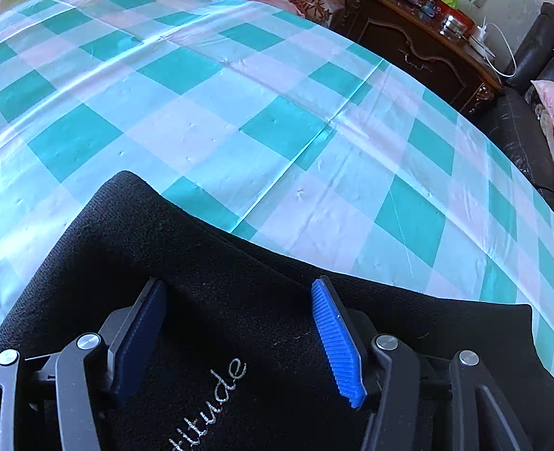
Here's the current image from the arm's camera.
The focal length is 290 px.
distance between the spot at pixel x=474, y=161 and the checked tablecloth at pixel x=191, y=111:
12.0 inches
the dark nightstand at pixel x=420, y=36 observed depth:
26.0 inches
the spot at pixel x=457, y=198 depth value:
9.2 inches
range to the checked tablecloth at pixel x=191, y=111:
7.8 inches
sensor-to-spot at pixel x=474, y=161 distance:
11.0 inches
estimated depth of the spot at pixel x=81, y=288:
3.8 inches
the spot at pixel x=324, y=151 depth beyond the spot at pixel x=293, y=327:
3.8 inches
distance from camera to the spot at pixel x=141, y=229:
4.4 inches
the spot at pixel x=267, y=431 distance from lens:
3.8 inches
